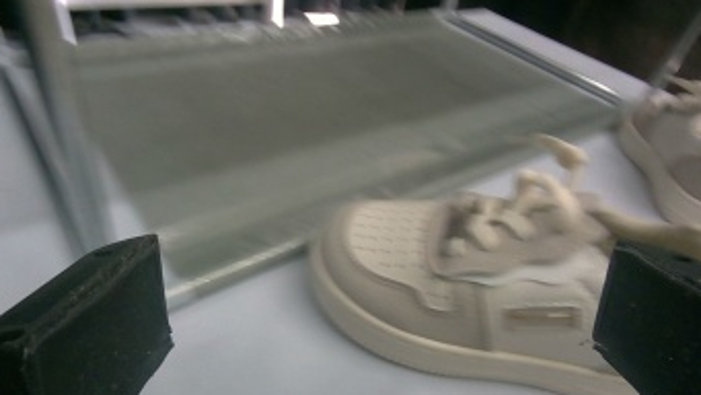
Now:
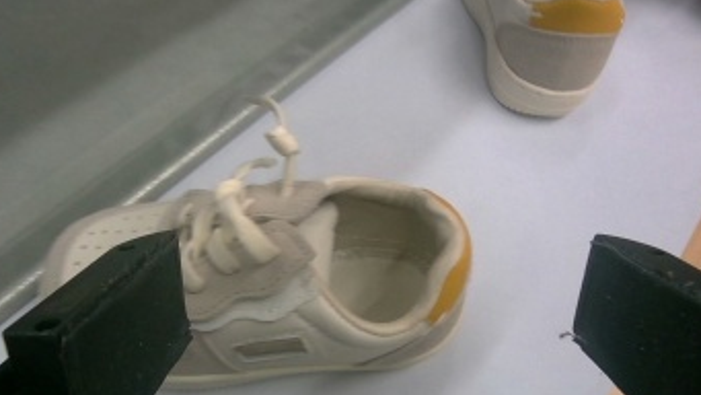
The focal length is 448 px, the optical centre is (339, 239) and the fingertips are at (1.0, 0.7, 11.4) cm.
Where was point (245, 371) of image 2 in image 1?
[495, 350]
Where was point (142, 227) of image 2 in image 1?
[413, 218]
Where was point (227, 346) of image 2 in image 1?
[500, 307]
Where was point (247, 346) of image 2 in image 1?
[519, 311]
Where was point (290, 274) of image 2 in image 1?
[580, 247]
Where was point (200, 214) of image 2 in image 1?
[488, 201]
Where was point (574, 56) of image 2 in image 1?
out of view
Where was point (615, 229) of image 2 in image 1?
out of view
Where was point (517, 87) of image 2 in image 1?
[693, 208]
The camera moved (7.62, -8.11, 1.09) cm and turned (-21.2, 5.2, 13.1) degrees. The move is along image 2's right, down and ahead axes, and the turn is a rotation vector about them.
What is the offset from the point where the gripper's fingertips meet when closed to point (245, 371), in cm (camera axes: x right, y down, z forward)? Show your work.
In image 1: (495, 350)
Lens distortion: small
Without the rotation = (495, 350) rotated by (21.2, -5.2, -13.1) degrees = (451, 150)
Shift in y = 150 - 371 = -221 px
Pixels from centre = 150 - 239 = -89 px
Depth = (focal length * move down - pixels from centre * move ahead) / shift = (448 * (-8.11) - (-89) * 1.09) / (-221) = (-3633.28 - (-97.01)) / (-221) = -3536.27 / (-221) = 16.0 cm
Right of the camera = (x - centre x) * depth / focal length = (245 - 339) * 16.0 / 448 = -3.4 cm
Down from the camera = (y - centre y) * depth / focal length = (371 - 239) * 16.0 / 448 = 4.7 cm
From the fingertips = (right, down, depth) - fingertips = (-3.4, 4.7, 16.0) - (1.0, 0.7, 11.4) = (-4.4, 4.0, 4.6) cm
Between the fingers? no
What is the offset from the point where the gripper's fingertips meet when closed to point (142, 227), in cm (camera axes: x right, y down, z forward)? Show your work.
In image 1: (413, 218)
Lens distortion: small
Without the rotation = (413, 218) rotated by (21.2, -5.2, -13.1) degrees = (349, 30)
Shift in x = 349 - 142 = 207 px
Pixels from centre = 349 - 339 = 10 px
Depth = (focal length * move right - pixels from centre * move ahead) / shift = (448 * 7.62 - 10 * 1.09) / 207 = (3413.76 - 10.9) / 207 = 3402.86 / 207 = 16.4 cm
Right of the camera = (x - centre x) * depth / focal length = (142 - 339) * 16.4 / 448 = -7.2 cm
Down from the camera = (y - centre y) * depth / focal length = (227 - 239) * 16.4 / 448 = -0.4 cm
From the fingertips = (right, down, depth) - fingertips = (-7.2, -0.4, 16.4) - (1.0, 0.7, 11.4) = (-8.2, -1.1, 5.0) cm
Between the fingers? no
